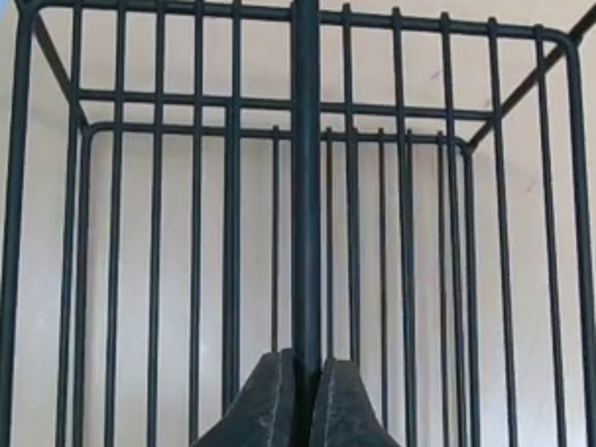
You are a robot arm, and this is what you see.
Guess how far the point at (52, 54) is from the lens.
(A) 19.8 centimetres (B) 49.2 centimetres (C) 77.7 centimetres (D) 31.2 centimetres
D

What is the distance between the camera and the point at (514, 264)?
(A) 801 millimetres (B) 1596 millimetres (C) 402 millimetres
C

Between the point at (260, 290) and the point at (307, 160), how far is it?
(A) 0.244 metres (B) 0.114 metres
A

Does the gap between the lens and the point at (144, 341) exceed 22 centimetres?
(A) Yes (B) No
A

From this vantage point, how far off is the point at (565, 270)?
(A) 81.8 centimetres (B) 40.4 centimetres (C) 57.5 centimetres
B

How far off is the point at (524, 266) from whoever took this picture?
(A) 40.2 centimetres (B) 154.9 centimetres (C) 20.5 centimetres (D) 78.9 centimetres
A

